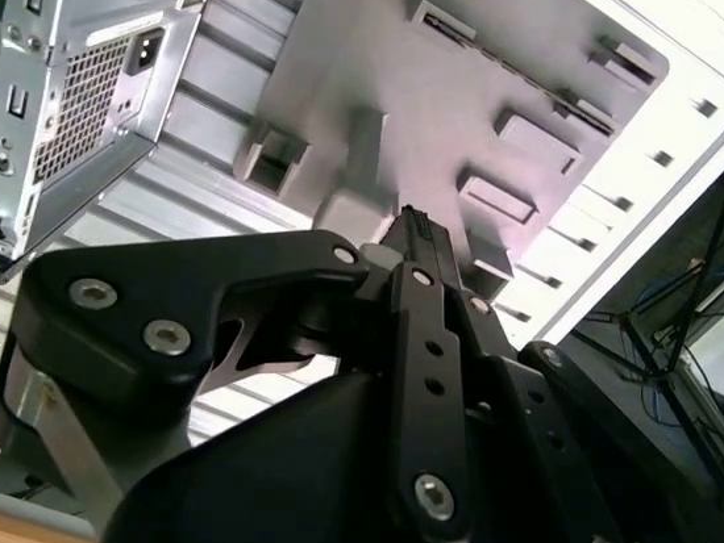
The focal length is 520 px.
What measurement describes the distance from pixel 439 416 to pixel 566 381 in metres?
0.05

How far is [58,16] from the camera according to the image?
6.55 inches

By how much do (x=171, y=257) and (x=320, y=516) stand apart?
52 millimetres

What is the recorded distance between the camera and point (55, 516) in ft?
2.87

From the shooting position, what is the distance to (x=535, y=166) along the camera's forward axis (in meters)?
0.35

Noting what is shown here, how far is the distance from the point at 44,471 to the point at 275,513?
4.9 centimetres

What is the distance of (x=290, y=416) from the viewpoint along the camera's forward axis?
3.07 inches

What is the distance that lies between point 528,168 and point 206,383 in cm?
30.9

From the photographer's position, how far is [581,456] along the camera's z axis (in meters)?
0.08

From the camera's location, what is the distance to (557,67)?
320 millimetres

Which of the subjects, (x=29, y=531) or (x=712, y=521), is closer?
(x=712, y=521)

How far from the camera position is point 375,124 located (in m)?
0.32

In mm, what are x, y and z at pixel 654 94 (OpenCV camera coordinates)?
(191, -116, 331)

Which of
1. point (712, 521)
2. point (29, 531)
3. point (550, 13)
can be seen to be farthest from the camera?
point (29, 531)

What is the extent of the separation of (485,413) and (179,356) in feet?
0.19

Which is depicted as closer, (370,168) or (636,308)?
(370,168)

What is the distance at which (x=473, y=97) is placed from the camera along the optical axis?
0.33m

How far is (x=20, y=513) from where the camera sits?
85.0 cm

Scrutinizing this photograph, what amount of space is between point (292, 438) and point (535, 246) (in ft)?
1.16

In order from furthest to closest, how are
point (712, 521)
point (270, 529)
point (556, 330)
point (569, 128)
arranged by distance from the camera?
point (556, 330) > point (569, 128) > point (712, 521) > point (270, 529)

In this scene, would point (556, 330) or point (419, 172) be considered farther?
point (556, 330)

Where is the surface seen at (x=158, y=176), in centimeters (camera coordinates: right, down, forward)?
(-14.7, -6.8, 38.1)

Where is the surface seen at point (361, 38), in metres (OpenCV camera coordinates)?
(0.000, -0.142, 0.319)
